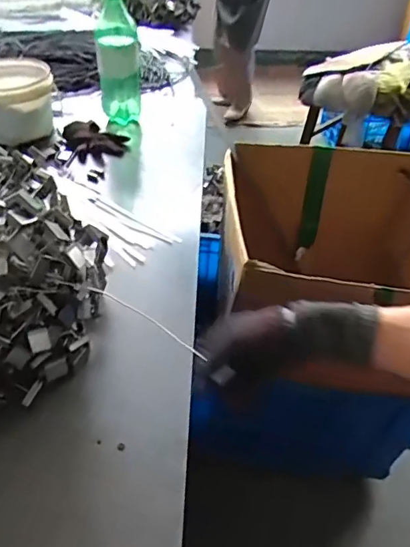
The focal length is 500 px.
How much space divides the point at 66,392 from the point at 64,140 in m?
0.78

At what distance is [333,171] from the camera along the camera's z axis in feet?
4.17

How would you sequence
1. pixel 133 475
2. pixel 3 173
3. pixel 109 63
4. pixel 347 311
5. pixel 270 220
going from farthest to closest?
1. pixel 270 220
2. pixel 109 63
3. pixel 3 173
4. pixel 133 475
5. pixel 347 311

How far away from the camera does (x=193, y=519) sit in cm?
130.5

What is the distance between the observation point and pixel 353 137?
8.083 ft

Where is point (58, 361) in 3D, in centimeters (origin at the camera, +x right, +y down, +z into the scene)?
(-20.7, 12.4, 69.4)

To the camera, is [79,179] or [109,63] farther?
[109,63]

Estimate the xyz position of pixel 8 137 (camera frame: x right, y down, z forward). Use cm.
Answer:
(-51.3, -35.4, 127.1)

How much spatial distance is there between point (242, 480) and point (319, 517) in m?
0.23

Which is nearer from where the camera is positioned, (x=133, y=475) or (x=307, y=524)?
(x=133, y=475)

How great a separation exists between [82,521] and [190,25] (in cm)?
215.6

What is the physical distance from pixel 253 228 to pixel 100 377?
870mm

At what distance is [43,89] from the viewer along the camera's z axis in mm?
1256

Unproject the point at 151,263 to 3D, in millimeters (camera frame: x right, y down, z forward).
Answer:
(-101, -19, 937)

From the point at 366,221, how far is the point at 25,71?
1.01 meters

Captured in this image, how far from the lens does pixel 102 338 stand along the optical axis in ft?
2.50

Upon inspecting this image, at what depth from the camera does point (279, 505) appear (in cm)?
136.1

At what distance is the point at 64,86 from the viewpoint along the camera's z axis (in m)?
1.59

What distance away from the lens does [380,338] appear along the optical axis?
0.54m

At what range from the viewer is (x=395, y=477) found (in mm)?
1462

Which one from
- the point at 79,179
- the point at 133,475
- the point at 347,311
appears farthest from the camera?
the point at 79,179

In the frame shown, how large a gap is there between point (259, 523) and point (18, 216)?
109.1cm

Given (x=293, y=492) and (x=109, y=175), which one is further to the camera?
(x=293, y=492)
